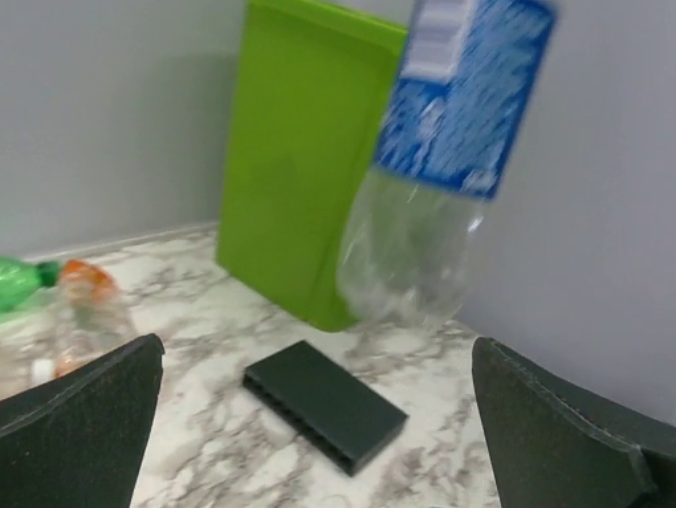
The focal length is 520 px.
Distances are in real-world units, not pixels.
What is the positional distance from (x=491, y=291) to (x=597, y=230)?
183mm

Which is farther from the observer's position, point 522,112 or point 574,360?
point 574,360

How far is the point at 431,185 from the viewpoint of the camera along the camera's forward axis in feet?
0.682

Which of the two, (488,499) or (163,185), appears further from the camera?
(163,185)

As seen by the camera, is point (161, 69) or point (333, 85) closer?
point (333, 85)

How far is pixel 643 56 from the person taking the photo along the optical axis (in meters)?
0.649

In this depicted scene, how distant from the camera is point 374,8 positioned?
2.850 feet

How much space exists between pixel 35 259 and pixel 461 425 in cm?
58.1

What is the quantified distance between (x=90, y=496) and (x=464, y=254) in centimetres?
16.4

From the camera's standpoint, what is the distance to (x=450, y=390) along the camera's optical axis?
661 mm

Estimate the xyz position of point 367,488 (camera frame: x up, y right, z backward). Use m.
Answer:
(-0.225, 0.029, -0.486)

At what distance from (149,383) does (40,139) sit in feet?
1.960

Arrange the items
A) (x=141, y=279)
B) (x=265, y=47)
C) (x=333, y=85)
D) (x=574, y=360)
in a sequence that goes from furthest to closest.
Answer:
(x=574, y=360), (x=141, y=279), (x=265, y=47), (x=333, y=85)

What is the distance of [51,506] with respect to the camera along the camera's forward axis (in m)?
0.090

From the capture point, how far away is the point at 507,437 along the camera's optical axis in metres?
0.116

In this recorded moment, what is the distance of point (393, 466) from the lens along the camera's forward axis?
1.703 feet

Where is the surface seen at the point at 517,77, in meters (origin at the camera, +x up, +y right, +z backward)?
(0.067, 0.069, -0.202)

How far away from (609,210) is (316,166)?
0.405 m

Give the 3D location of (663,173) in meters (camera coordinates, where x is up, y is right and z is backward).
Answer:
(0.102, 0.413, -0.658)

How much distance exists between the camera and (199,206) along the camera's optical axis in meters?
0.868

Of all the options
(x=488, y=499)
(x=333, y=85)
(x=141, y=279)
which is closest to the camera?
(x=488, y=499)

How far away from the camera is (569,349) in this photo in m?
0.771

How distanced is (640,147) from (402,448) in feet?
1.595
